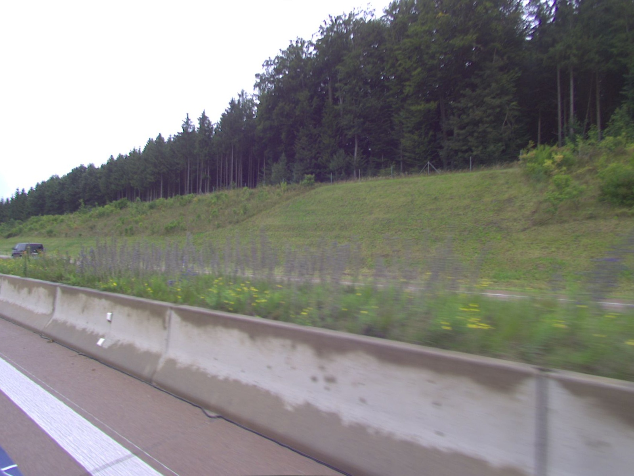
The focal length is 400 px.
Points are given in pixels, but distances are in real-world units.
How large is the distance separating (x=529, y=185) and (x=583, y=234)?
10628 millimetres

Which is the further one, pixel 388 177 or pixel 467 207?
pixel 388 177

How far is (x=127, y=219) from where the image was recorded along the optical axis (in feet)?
245

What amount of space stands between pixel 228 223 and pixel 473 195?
30407 millimetres

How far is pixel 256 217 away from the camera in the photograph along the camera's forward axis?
52.0 m

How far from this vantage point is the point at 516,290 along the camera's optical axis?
4.03 metres

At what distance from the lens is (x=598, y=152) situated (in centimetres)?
3443

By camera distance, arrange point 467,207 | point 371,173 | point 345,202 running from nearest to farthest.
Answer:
point 467,207 → point 345,202 → point 371,173

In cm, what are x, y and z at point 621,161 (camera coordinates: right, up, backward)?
(2051, 502, -2819)

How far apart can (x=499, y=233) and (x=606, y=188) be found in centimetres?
710

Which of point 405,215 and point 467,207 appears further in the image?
point 405,215

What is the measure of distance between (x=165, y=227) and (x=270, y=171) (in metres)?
26.1

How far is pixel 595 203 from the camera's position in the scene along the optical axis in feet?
93.7

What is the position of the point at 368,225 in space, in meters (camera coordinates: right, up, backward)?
(4.75, 1.17, -37.50)

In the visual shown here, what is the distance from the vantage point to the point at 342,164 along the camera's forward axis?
6135cm

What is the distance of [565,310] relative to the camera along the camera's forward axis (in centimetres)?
303

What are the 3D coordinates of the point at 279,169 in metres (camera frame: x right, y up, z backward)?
(-6.99, 12.21, -71.96)

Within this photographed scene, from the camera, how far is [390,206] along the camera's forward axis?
40590 mm

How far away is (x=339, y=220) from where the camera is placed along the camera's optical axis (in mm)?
40987

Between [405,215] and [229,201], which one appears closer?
[405,215]

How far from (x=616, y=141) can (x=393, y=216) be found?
19.0 meters

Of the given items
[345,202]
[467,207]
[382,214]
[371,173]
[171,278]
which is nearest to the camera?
[171,278]

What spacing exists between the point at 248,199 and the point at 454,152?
30.5 metres
